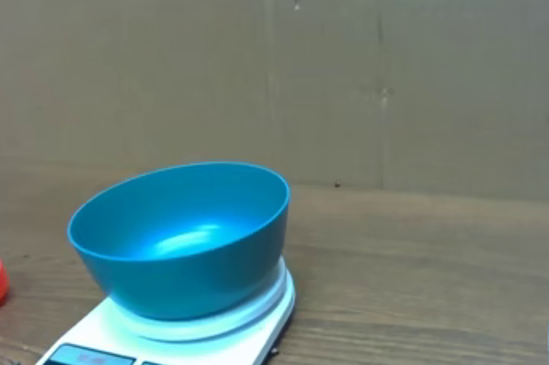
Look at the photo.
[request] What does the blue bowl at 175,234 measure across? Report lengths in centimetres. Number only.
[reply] 13.8
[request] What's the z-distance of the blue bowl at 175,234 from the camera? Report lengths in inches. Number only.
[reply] 18.5
